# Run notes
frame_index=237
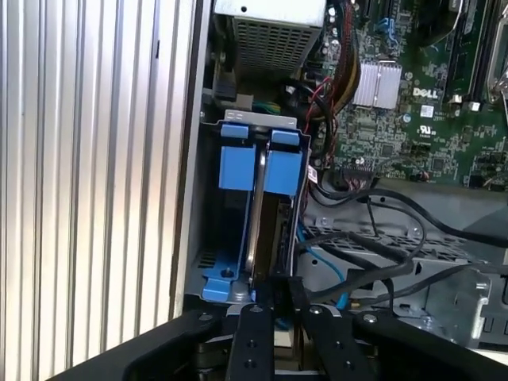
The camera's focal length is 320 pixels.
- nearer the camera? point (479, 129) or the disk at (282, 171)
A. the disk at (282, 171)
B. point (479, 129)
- A
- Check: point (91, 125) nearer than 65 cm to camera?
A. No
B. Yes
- B
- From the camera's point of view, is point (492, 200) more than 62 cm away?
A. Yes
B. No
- B
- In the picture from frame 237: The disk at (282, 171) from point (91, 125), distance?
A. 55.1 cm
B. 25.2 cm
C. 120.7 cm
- B
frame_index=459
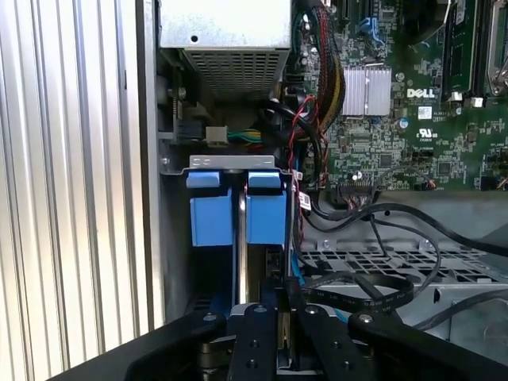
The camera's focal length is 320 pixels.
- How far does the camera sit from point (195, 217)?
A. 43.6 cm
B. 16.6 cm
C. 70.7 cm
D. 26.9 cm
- B
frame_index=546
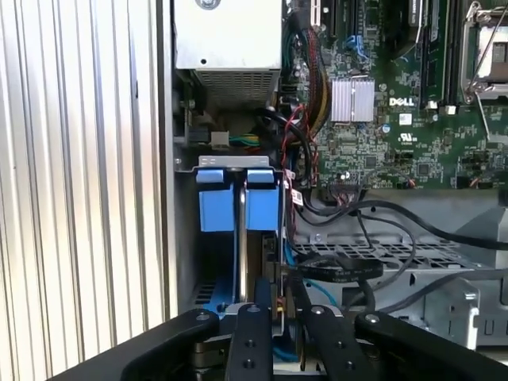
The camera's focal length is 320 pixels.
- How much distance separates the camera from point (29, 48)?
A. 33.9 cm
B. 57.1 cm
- A
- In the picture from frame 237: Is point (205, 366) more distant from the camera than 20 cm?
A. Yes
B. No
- B
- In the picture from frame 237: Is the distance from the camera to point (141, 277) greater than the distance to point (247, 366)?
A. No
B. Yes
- B
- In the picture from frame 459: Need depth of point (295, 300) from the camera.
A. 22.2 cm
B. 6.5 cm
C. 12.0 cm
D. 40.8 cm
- C
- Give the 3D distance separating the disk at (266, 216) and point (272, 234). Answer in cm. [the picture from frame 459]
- 1.0 cm
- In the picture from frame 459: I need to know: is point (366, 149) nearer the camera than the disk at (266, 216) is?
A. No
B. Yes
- A
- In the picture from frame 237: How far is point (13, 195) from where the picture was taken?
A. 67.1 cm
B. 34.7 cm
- B
